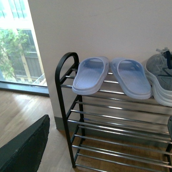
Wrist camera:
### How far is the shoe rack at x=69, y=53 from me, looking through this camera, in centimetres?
46.6

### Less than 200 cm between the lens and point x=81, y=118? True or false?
True.

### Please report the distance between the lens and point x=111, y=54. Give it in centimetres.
53.2

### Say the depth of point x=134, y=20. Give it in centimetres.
45.4

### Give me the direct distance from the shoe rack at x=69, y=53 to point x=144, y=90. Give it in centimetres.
25.6

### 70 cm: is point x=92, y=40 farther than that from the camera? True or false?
False.

